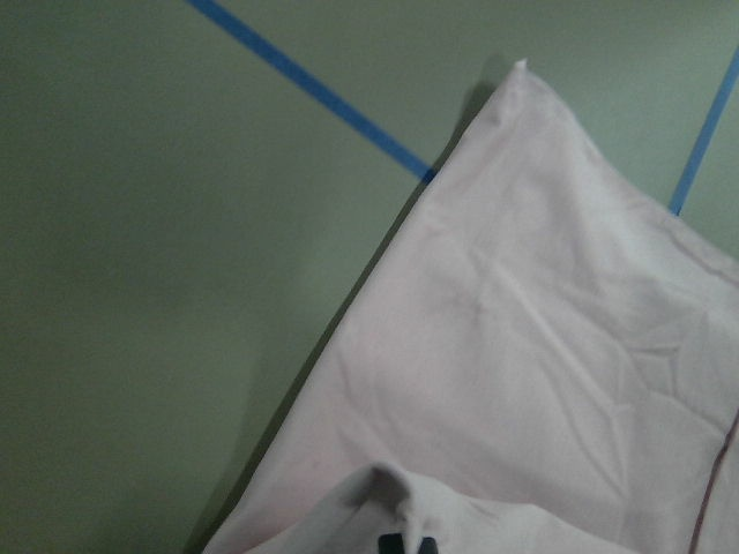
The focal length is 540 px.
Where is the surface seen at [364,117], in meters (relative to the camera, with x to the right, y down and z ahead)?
(-0.003, -0.090, 0.297)

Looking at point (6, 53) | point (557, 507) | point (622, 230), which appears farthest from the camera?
point (622, 230)

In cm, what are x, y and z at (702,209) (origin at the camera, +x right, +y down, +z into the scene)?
(22.5, -4.8, 36.2)

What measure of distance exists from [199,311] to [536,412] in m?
0.193

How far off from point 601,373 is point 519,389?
5.7 centimetres

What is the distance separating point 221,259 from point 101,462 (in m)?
0.106

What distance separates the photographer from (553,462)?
0.304m

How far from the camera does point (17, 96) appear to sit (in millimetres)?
248

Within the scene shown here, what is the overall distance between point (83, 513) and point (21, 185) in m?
0.150

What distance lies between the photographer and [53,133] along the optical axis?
0.250m

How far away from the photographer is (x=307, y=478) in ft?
0.861

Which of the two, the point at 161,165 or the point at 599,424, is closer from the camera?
the point at 161,165

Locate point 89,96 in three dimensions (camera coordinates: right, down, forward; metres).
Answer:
(-0.134, -0.088, 0.256)

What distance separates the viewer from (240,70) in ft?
0.917

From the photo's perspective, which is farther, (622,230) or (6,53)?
(622,230)

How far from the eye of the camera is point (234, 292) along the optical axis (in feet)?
0.876

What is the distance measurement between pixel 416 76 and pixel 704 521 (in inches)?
12.58

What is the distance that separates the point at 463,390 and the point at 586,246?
0.121 metres

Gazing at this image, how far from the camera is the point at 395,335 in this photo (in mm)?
287

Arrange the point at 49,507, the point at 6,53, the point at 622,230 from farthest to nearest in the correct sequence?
the point at 622,230, the point at 6,53, the point at 49,507

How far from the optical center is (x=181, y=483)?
24.8cm

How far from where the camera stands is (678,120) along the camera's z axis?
14.45 inches

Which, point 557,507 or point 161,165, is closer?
point 161,165
